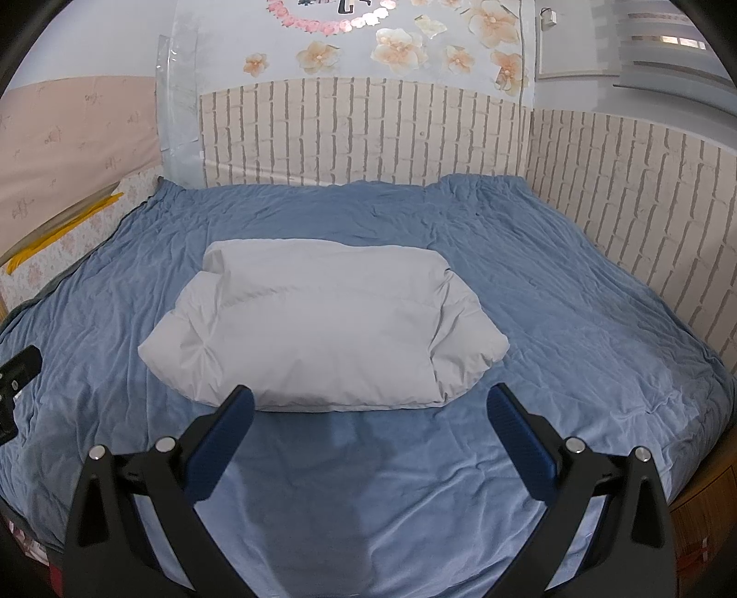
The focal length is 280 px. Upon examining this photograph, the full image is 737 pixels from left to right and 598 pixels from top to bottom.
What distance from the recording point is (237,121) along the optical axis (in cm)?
108.5

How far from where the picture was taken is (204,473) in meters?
0.06

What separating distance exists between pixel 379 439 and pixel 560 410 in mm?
277

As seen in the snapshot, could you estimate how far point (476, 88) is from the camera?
3.452 ft

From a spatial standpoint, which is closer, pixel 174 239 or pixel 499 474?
pixel 499 474

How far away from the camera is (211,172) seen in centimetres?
122.0

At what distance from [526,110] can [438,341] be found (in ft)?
5.12

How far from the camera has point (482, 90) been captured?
105.8 cm

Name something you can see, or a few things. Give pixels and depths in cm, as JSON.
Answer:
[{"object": "folded garment", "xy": [322, 326], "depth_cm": 32.7}, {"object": "bed cover", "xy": [575, 322], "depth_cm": 51.7}, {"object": "wall panel", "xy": [368, 134], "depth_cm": 118.7}]

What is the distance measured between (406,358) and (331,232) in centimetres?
57.9

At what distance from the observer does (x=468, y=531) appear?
212 mm

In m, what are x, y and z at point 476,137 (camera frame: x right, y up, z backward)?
(0.559, 0.873, -1.226)

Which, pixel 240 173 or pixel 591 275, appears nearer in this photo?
pixel 591 275

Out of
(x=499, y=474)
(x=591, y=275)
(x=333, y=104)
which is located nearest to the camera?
(x=499, y=474)

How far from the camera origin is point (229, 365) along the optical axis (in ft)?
1.01

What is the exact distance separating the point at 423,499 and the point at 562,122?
1.54 metres

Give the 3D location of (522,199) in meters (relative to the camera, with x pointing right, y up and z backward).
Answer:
(0.692, 0.473, -1.095)

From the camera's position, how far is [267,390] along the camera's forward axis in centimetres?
30.0
